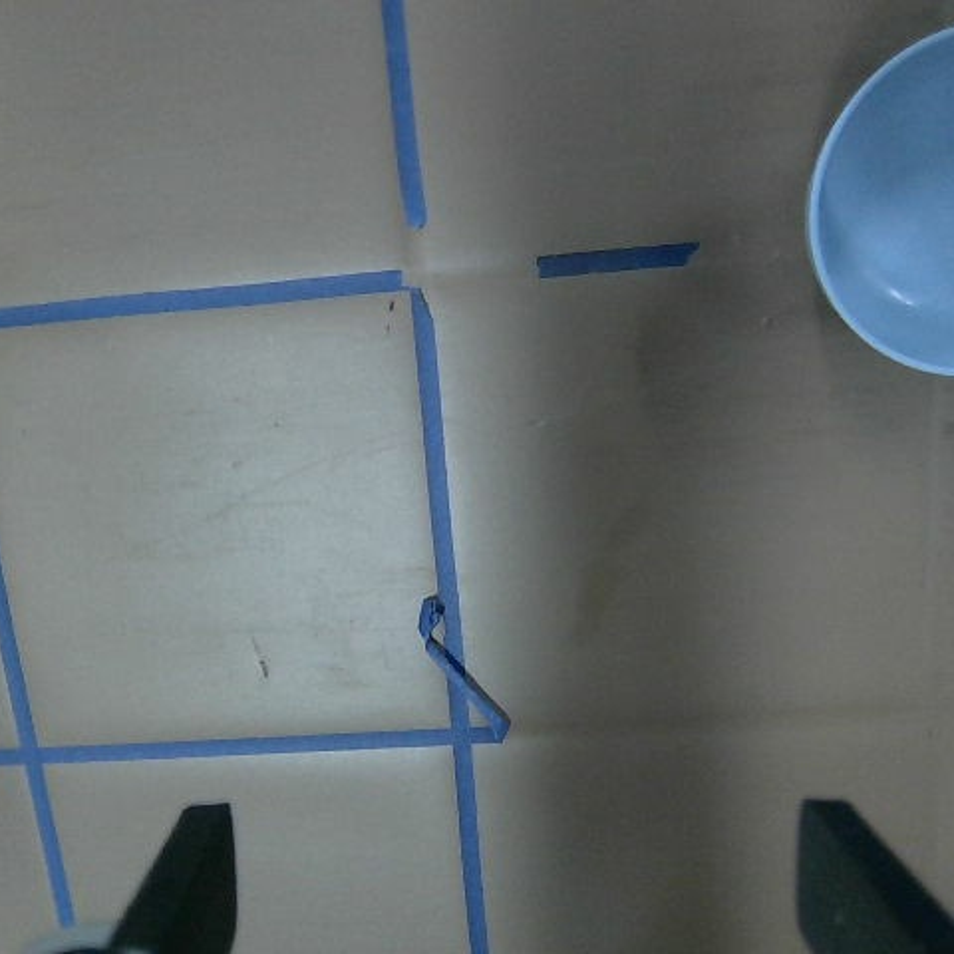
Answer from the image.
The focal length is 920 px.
Which way is the bowl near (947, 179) from the gripper, left or right? right
How much further along its pointing direction must the tool tip go to reach the level of the bowl in mm? around 256 mm
State the up/down offset of the bowl from the gripper's pointing line in the gripper's own frame. [mm] 162 mm up
